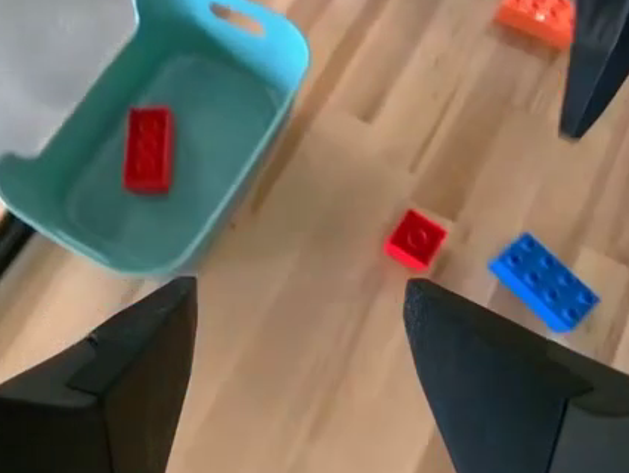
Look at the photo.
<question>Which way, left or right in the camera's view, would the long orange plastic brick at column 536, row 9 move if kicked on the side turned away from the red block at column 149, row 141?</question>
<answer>Left.</answer>
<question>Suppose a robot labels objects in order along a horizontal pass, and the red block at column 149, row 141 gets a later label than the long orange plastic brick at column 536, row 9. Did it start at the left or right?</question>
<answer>Right.</answer>
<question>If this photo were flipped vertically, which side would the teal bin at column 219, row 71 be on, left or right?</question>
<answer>Left.</answer>
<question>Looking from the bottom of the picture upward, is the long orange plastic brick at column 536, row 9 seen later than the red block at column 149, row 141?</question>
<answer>Yes.</answer>
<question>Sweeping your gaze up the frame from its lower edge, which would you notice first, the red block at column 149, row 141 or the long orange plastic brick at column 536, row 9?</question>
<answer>The red block.</answer>
